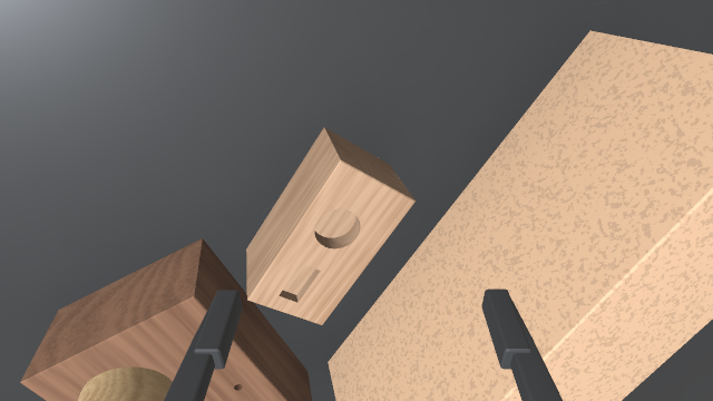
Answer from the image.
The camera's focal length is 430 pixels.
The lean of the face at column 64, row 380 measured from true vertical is 90°.
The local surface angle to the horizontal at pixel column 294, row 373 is 90°.
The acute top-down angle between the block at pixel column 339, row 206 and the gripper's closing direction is 55°.
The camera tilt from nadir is 31°.
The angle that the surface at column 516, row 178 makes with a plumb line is 0°.
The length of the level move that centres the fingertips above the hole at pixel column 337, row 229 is 5 mm.
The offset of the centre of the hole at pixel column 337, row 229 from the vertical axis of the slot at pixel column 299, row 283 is 32 mm.
